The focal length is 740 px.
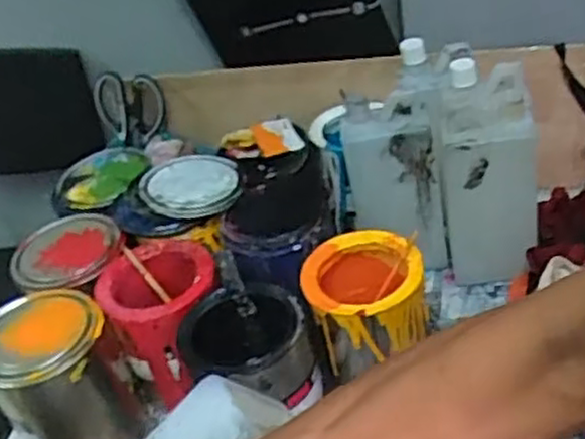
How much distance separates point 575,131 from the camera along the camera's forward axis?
2.841 ft

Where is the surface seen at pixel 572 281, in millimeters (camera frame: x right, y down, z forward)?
(147, 32, 371)

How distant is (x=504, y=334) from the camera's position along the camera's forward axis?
1.243 ft

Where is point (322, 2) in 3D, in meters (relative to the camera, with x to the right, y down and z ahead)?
(0.038, -0.256, 0.885)

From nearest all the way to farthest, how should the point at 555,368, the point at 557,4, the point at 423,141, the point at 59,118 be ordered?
the point at 555,368
the point at 423,141
the point at 59,118
the point at 557,4

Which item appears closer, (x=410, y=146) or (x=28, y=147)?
(x=410, y=146)

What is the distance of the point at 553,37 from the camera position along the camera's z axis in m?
1.262

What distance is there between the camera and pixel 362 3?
894mm

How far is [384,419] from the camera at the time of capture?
1.314 ft

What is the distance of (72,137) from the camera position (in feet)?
3.579

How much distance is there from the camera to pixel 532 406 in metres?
0.376

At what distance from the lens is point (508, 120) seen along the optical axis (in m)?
0.693

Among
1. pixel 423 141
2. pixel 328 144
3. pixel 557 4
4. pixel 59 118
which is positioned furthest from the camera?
pixel 557 4

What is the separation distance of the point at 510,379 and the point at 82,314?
0.421 m

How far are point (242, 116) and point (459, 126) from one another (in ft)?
1.065

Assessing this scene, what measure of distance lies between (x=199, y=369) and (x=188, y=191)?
17.5 cm

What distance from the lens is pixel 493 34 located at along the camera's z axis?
3.888 ft

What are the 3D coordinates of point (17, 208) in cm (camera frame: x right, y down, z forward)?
(-40.6, -1.4, 117.8)

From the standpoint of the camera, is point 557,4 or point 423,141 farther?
point 557,4

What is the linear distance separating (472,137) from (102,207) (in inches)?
15.21

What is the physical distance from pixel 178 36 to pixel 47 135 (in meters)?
0.229

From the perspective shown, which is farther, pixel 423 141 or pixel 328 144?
pixel 328 144
